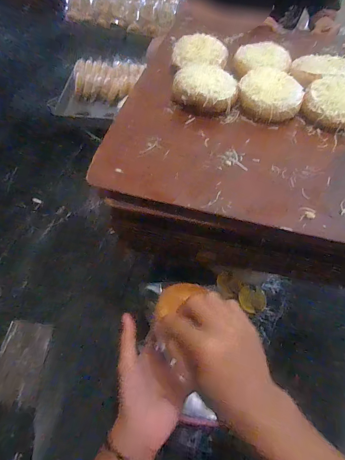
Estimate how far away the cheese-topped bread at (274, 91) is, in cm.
42.1
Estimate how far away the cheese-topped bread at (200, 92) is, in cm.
41.7
